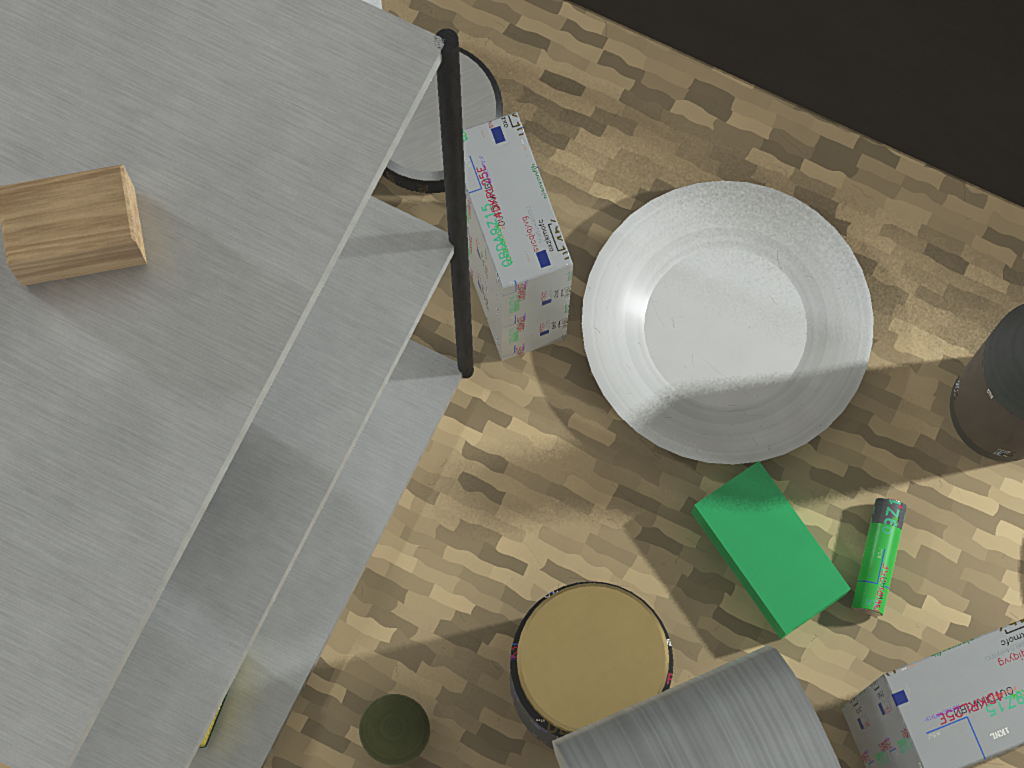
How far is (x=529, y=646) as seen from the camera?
1.417m

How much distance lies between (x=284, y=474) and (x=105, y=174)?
318 millimetres

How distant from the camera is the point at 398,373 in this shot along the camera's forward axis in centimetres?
155.3

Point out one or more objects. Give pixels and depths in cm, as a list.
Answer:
- ball [394, 729]: 148.1 cm
- plate [727, 322]: 156.8 cm

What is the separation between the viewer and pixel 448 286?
157.7 centimetres

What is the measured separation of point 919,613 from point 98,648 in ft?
2.262

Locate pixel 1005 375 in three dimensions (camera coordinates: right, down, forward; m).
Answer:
(0.261, -0.004, 1.426)

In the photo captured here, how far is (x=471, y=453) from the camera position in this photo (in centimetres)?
155.5

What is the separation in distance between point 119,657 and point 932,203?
0.765 m

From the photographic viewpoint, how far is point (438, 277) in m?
1.282

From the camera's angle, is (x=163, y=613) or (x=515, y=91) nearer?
(x=163, y=613)

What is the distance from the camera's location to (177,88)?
1.007m

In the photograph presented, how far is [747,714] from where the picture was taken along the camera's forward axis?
1.157 m

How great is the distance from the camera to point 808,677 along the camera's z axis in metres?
1.528

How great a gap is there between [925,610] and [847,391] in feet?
0.435

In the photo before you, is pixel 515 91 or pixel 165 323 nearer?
pixel 165 323

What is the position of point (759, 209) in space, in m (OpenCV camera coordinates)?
(0.145, -0.102, 1.572)

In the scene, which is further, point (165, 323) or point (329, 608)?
point (329, 608)
